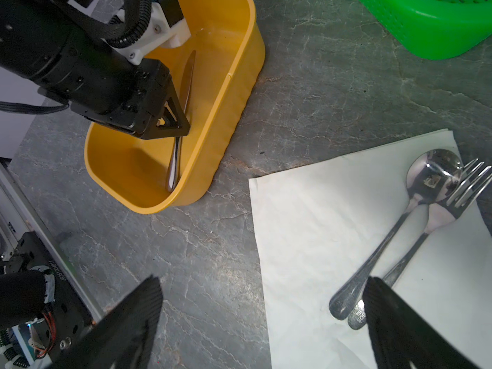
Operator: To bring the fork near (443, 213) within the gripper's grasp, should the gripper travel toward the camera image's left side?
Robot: No.
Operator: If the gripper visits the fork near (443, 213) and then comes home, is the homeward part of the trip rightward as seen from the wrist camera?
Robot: No.
